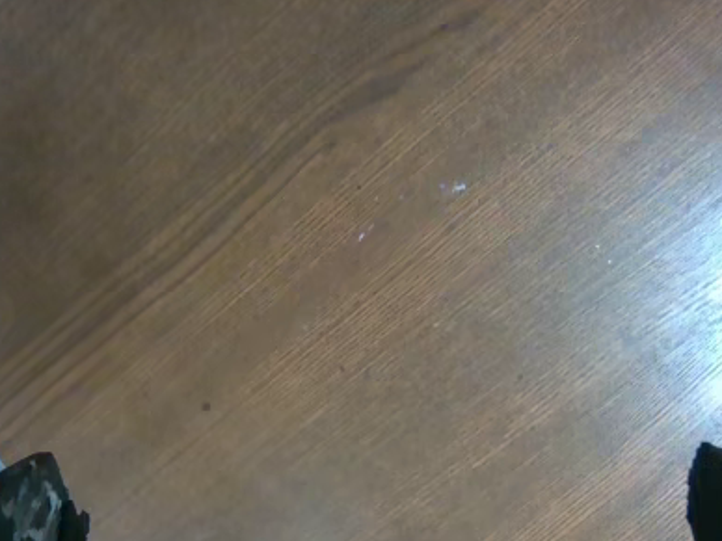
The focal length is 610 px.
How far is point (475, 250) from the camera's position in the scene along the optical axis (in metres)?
0.318

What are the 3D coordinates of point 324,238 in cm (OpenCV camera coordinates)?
(-1.9, -1.7, 32.3)

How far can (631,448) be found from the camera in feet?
1.058

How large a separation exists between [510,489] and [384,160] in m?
0.190

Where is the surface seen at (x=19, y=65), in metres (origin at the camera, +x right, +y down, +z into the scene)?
(-0.188, -0.113, 0.327)

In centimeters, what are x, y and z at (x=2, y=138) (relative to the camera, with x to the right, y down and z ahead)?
(-19.9, -7.4, 33.1)

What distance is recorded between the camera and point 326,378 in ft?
1.083

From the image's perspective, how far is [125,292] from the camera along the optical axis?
0.334m

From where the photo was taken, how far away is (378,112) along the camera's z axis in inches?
12.39

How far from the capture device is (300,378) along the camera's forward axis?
331 millimetres

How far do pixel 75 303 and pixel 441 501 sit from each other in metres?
0.232

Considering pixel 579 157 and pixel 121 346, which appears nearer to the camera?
pixel 579 157

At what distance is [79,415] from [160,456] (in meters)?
0.053

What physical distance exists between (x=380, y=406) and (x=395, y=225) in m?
0.098

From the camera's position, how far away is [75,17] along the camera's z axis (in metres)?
0.322

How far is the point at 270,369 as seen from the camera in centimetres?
33.2

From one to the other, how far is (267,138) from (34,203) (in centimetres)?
13.7

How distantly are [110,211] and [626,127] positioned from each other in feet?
0.907

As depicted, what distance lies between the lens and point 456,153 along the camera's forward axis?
314 mm

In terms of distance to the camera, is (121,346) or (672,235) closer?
(672,235)

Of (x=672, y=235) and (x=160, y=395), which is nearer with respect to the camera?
(x=672, y=235)
